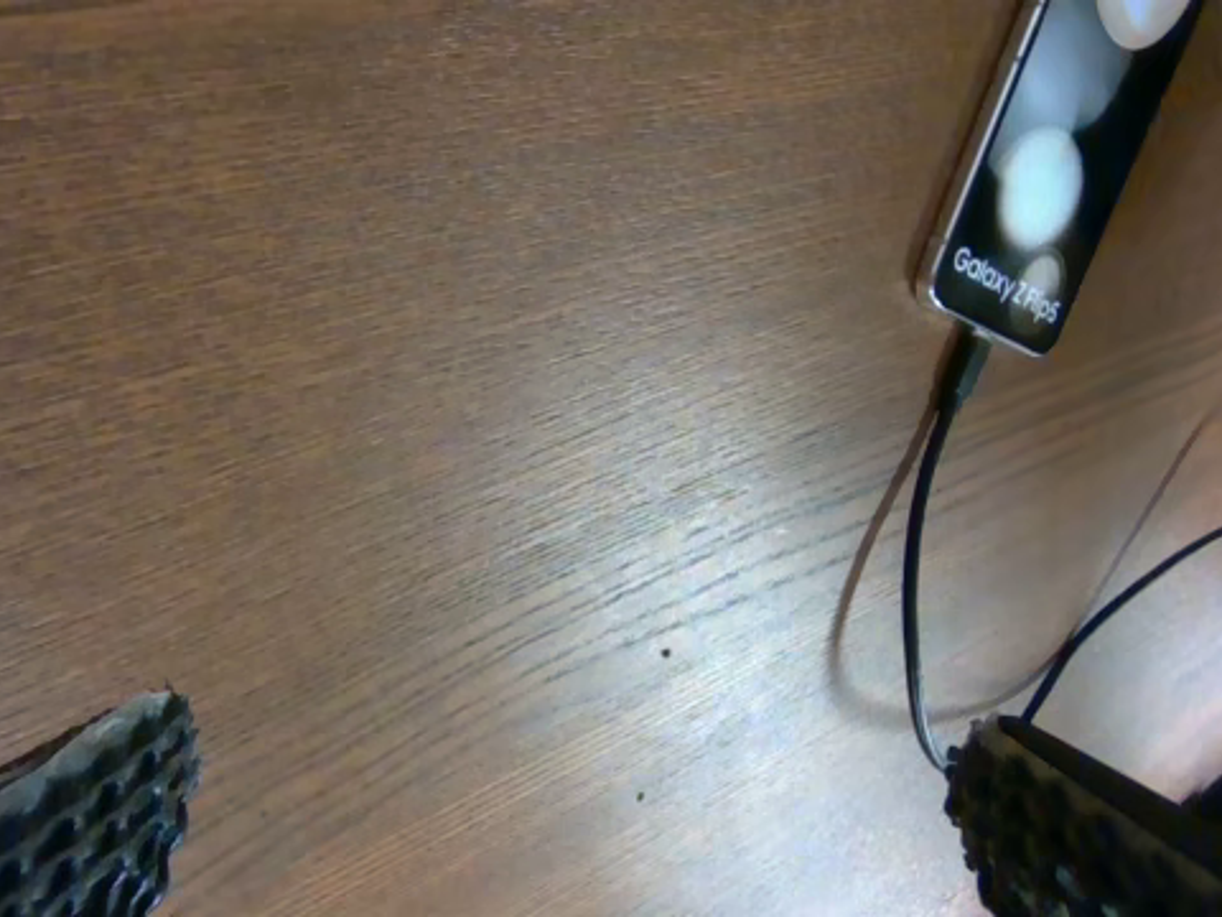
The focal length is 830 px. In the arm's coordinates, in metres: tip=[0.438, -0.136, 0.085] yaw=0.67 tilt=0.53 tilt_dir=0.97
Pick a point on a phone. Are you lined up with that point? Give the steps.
Phone: pixel (1090, 54)
Where the gripper would land: (364, 497)
Offset right in the picture ≈ 0.213 m
Offset up in the picture ≈ 0.103 m
Picture right, in the arm's axes = (cos(yaw), sin(yaw)) = (cos(0.67), sin(0.67)) = (0.784, 0.621)
Picture up, in the arm's axes = (-sin(yaw), cos(yaw)) = (-0.621, 0.784)
Move = offset right × picture right + offset up × picture up = 0.213 × (0.784, 0.621) + 0.103 × (-0.621, 0.784) = (0.103, 0.213) m
Goal = tip + move = (0.438, -0.136) + (0.103, 0.213) = (0.541, 0.077) m
Distance to move = √(0.103² + 0.213²) = 0.237 m
Lined up (within 0.02 m)? 0.237 ≥ 0.02, so no
